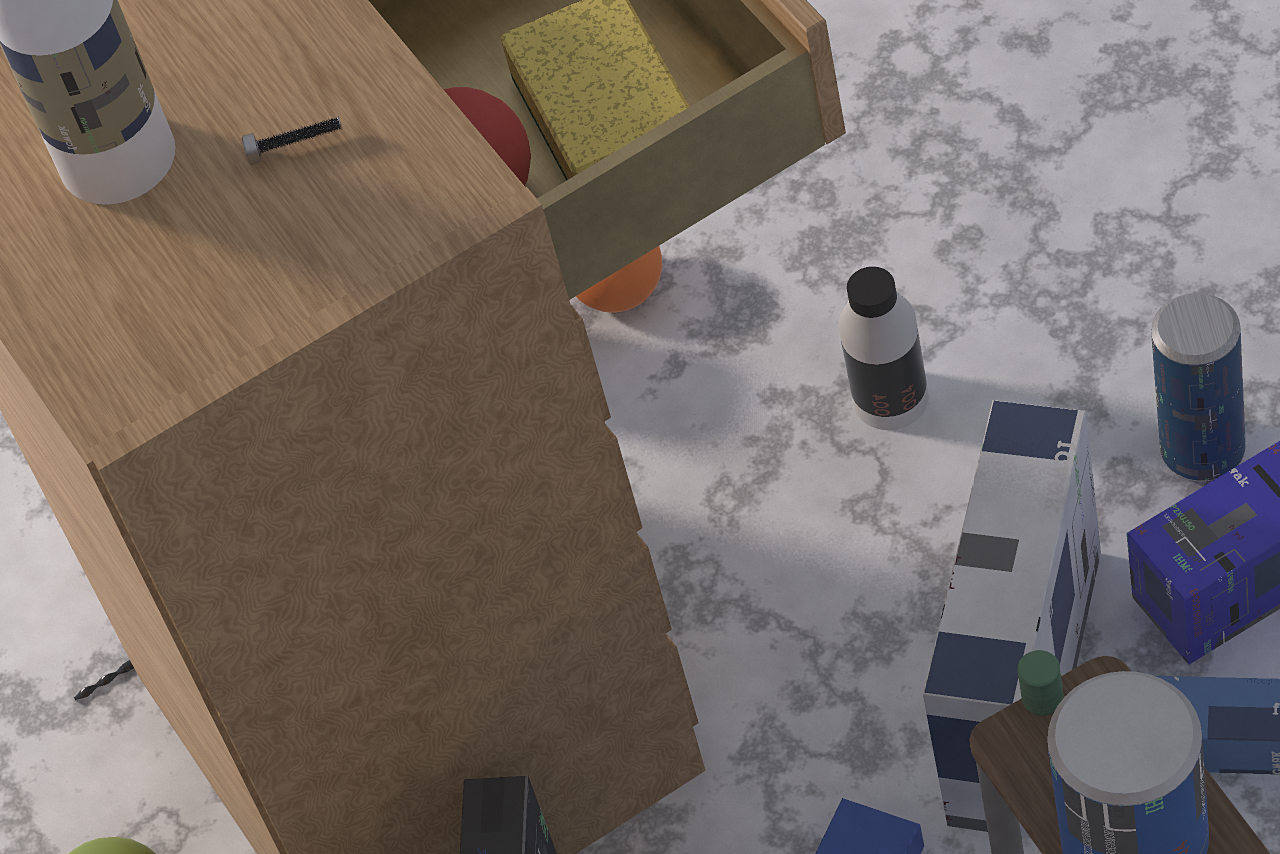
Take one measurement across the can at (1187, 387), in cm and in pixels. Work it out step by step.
Actual span ≈ 5.2 cm
Endpoints: (1155, 389), (1242, 385)
Apparent span = √((1242 − 1155)² + (389 − 385)²) = 87 px
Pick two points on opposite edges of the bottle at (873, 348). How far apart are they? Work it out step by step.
Actual span ≈ 4.7 cm
Endpoints: (844, 354), (919, 341)
Apparent span = √((919 − 844)² + (354 − 341)²) = 76 px
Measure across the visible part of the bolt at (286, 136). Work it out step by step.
Actual span ≈ 5.0 cm
Endpoints: (245, 151), (339, 119)
Apparent span = √((339 − 245)² + (151 − 119)²) = 99 px
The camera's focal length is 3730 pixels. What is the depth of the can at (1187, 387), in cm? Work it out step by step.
Depth = focal length × actual span / apparent span = 3730 × 5.2 / 87 = 222.9 cm
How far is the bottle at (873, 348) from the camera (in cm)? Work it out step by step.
Depth = focal length × actual span / apparent span = 3730 × 4.7 / 76 = 230.7 cm
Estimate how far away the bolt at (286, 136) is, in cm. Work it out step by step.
Depth = focal length × actual span / apparent span = 3730 × 5.0 / 99 = 188.4 cm
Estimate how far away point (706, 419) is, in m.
2.416
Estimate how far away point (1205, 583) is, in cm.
219.9
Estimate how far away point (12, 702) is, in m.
2.375
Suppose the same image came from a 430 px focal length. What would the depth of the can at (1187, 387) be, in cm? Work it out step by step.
Depth = focal length × actual span / apparent span = 430 × 5.2 / 87 = 25.7 cm
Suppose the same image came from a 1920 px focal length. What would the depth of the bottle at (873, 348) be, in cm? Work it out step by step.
Depth = focal length × actual span / apparent span = 1920 × 4.7 / 76 = 118.7 cm
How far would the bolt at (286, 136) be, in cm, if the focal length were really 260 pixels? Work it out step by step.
Depth = focal length × actual span / apparent span = 260 × 5.0 / 99 = 13.1 cm
